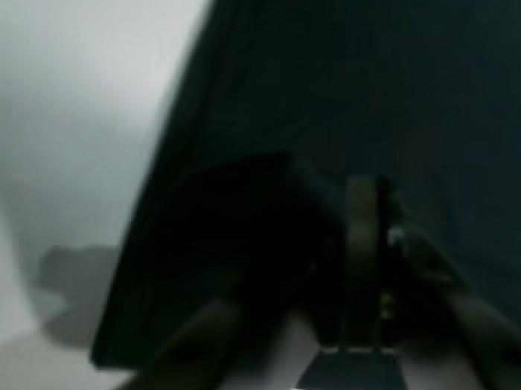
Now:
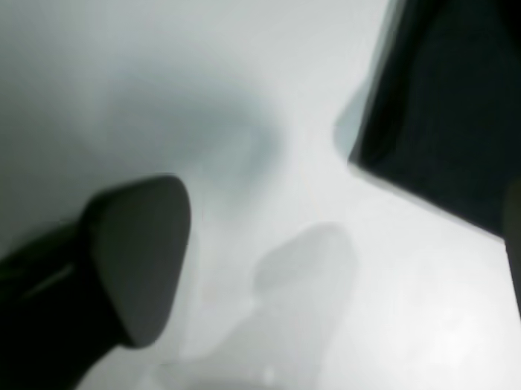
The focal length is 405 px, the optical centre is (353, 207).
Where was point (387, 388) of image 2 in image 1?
out of view
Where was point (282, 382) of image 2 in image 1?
out of view
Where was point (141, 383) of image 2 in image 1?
out of view
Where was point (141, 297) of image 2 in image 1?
on the gripper
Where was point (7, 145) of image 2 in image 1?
out of view
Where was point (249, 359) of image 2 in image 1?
out of view
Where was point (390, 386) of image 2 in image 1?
out of view
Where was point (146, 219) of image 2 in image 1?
on the gripper
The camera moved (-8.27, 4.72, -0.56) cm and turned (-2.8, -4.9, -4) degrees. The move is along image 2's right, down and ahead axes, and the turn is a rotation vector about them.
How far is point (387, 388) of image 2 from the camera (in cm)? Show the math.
Same point in image 1: out of view, so can't triangulate
Depth ≈ 17.0 cm
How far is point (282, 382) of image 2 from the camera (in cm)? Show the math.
Same point in image 1: out of view, so can't triangulate
Depth ≈ 15.4 cm
